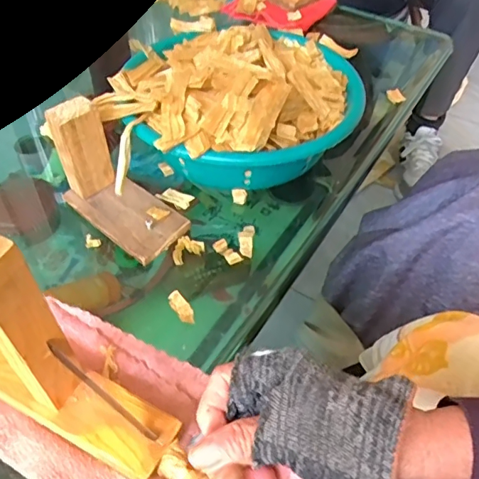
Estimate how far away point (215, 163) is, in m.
0.511
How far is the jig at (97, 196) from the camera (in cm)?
48.1
